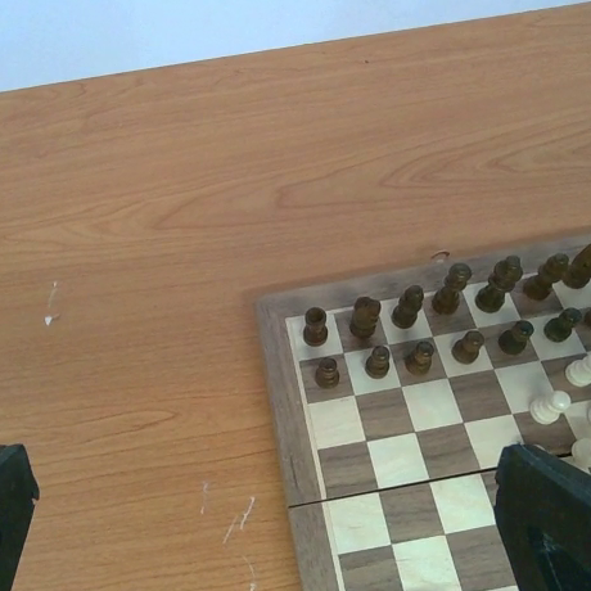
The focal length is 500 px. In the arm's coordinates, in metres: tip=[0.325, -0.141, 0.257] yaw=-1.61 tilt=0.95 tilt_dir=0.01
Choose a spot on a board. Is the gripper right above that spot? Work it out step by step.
Board: at (362, 440)
Going straight down, the gripper lands at: (290, 543)
Offset right in the picture ≈ 0.047 m
Offset up in the picture ≈ 0.058 m
Picture right, in the arm's axes = (cos(yaw), sin(yaw)) = (cos(-1.61), sin(-1.61)) = (-0.039, -0.999)
Picture up, in the arm's axes = (-sin(yaw), cos(yaw)) = (0.999, -0.039)
Move = offset right × picture right + offset up × picture up = 0.047 × (-0.039, -0.999) + 0.058 × (0.999, -0.039) = (0.056, -0.049) m
Target = tip + move = (0.325, -0.141) + (0.056, -0.049) = (0.381, -0.190) m
Distance to move = √(0.056² + (-0.049)²) = 0.074 m
Lined up (within 0.02 m)? 0.074 ≥ 0.02, so no
